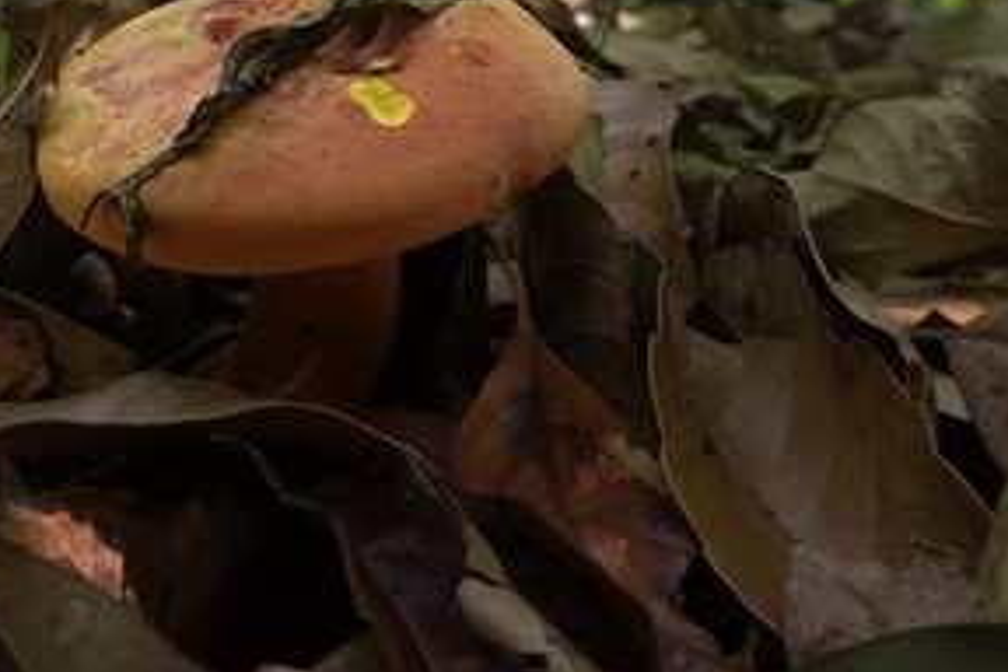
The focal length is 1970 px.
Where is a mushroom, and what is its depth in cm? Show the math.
Location: (313, 159)
Edge pixels: (47, 194), (586, 110)
Size in the image = √((586 - 47)² + (194 - 110)²) = 546 px
Physical size ≈ 9.1 cm
Distance from the camera = focal length × physical size / size in the image = 1970 × 9.1 / 546 = 32.8 cm
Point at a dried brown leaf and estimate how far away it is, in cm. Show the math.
Location: (806, 449)
Edge pixels: (729, 190), (887, 628)
Size in the image = √((887 - 729)² + (628 - 190)²) = 466 px
Physical size ≈ 7.3 cm
Distance from the camera = focal length × physical size / size in the image = 1970 × 7.3 / 466 = 30.9 cm
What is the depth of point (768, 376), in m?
0.325
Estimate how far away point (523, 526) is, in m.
0.306
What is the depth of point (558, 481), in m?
0.312
